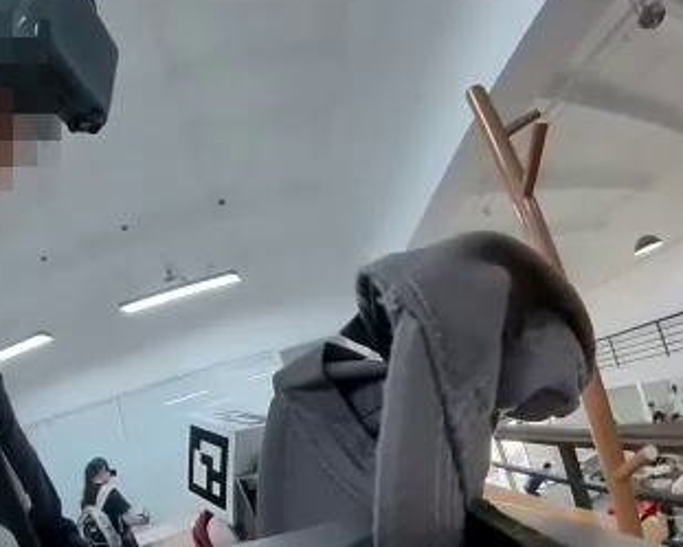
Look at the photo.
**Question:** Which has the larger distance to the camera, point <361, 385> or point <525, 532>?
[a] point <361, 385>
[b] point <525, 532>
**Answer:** a

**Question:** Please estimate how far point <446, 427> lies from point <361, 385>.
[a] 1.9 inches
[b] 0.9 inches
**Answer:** a

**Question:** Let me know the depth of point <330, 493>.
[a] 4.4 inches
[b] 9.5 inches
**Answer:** a

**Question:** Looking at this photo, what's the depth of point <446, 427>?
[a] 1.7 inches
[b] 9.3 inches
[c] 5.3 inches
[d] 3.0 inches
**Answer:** d

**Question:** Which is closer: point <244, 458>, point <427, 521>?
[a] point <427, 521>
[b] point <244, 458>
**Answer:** a

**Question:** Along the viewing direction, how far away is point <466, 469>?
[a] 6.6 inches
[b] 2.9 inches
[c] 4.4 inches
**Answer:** b

